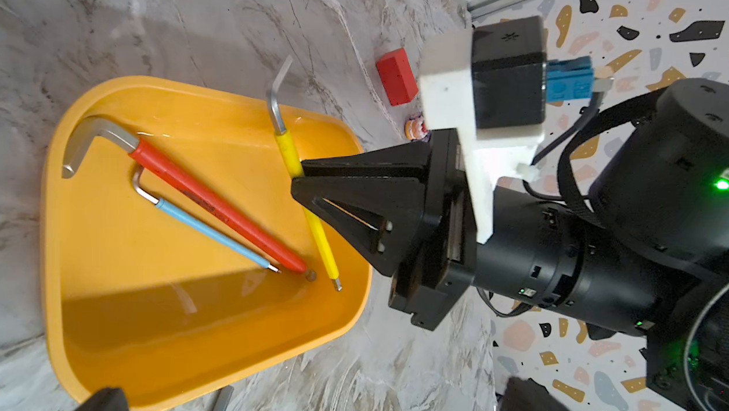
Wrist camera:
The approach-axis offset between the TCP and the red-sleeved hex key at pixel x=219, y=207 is 0.186 meters.
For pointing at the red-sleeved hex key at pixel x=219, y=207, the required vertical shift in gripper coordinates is down.
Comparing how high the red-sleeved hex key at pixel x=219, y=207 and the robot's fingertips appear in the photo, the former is higher.
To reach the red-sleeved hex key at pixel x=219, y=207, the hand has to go left.
